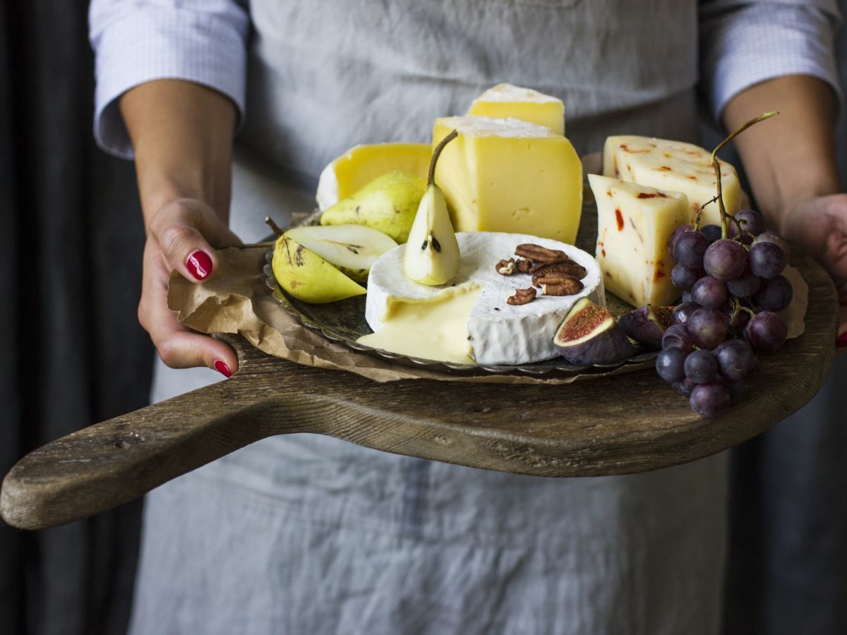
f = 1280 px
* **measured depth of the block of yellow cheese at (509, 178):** 77.4 centimeters
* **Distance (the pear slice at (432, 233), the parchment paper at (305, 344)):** 9.9 centimeters
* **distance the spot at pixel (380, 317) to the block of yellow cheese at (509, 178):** 14.5 centimeters
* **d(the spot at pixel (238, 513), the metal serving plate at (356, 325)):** 29.9 centimeters
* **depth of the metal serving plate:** 71.4 centimeters
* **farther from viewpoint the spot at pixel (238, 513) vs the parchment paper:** the spot at pixel (238, 513)
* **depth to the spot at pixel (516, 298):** 68.2 centimeters
